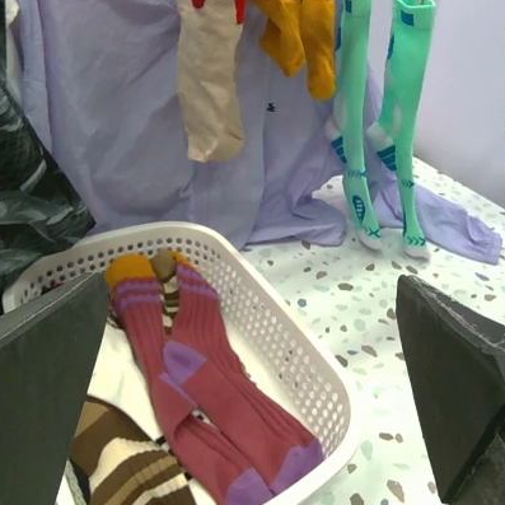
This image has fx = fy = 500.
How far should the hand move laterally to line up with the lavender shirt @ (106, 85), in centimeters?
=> left 16.5
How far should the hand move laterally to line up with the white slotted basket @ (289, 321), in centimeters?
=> right 2.1
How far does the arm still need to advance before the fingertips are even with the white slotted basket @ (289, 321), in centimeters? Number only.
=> 15.9
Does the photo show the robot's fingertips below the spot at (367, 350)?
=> no
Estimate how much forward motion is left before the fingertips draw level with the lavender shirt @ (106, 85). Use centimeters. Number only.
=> 34.8
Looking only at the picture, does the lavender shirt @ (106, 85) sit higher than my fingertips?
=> yes
